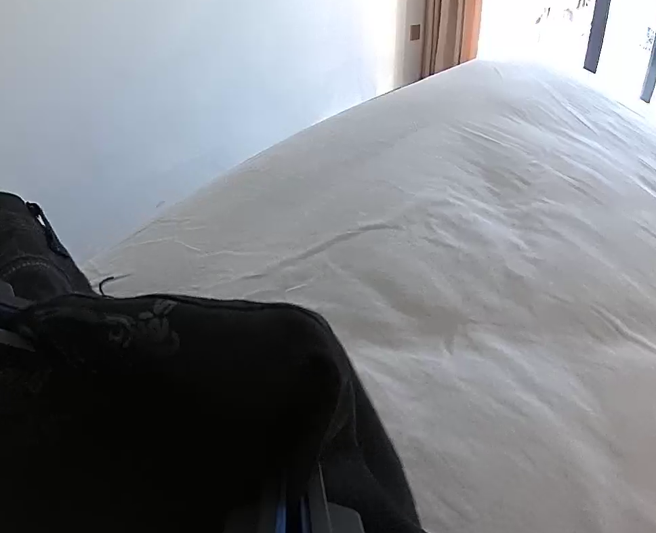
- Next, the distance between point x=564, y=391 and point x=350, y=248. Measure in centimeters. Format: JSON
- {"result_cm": 20.0}
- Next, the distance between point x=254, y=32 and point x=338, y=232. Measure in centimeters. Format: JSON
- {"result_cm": 102.3}
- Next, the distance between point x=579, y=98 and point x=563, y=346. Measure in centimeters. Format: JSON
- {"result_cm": 67.7}
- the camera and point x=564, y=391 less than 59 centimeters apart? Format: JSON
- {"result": true}
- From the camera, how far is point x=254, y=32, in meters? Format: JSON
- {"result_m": 1.091}
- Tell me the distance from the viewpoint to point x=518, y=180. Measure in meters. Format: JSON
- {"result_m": 0.437}
